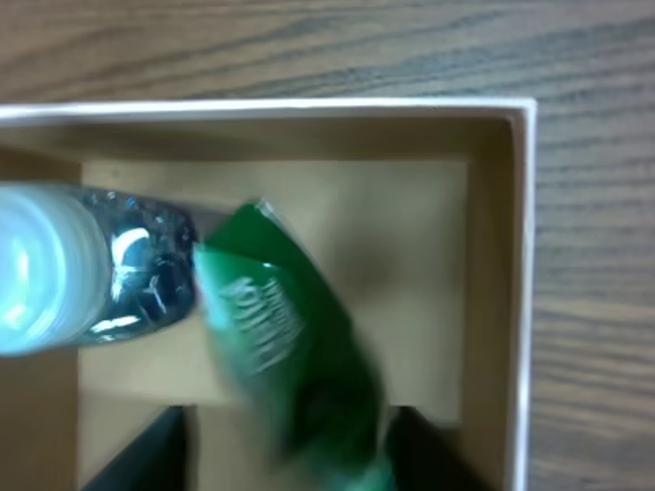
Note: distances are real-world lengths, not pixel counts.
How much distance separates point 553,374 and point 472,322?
0.041 meters

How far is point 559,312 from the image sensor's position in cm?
22.7

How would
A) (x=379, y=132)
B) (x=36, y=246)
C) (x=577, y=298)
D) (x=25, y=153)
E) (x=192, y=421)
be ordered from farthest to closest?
1. (x=192, y=421)
2. (x=577, y=298)
3. (x=25, y=153)
4. (x=379, y=132)
5. (x=36, y=246)

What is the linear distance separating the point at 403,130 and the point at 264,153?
2.90 inches

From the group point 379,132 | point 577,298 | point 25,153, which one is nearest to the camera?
point 379,132

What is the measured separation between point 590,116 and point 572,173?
2.4 centimetres

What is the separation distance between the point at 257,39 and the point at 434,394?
177mm

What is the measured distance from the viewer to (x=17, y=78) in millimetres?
254

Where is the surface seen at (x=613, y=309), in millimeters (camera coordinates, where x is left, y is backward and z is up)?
(-116, -225, -26)

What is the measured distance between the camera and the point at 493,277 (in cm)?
17.3

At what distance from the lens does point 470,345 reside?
22.5 centimetres

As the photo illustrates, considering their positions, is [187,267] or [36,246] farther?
[187,267]

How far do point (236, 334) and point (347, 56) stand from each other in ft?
0.562

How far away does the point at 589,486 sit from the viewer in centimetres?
22.7

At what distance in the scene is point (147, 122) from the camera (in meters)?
0.151

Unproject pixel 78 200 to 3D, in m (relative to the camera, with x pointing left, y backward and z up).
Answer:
(0.066, -0.134, 0.012)

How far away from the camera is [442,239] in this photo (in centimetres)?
23.1

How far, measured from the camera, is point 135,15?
9.69 inches

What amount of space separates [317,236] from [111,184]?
105 mm

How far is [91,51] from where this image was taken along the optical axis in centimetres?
24.9

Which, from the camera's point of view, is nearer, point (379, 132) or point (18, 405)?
point (379, 132)

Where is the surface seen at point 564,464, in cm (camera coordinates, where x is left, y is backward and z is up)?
(-9.8, -22.8, -9.1)

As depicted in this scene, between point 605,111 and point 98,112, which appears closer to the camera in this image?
point 98,112
